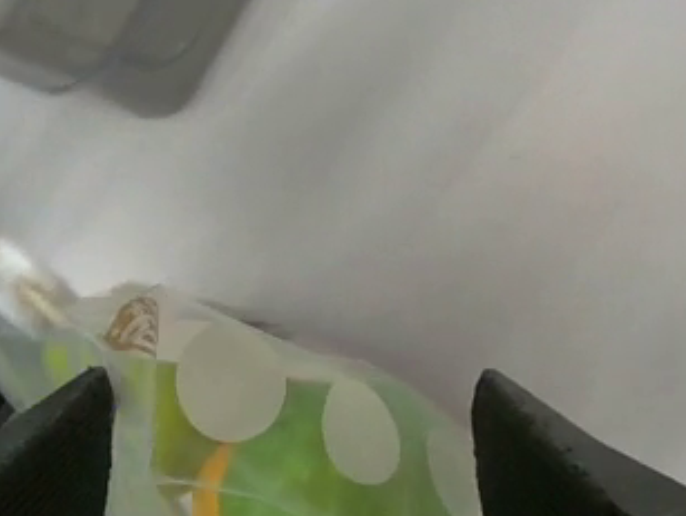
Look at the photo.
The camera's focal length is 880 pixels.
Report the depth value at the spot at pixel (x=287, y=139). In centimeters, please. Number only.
49
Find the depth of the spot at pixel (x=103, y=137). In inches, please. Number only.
22
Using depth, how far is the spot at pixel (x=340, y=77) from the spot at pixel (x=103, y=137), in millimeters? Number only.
171
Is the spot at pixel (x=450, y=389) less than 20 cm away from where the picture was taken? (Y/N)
N
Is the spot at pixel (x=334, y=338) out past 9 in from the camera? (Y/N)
Y
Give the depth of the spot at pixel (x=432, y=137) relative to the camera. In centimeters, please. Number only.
44
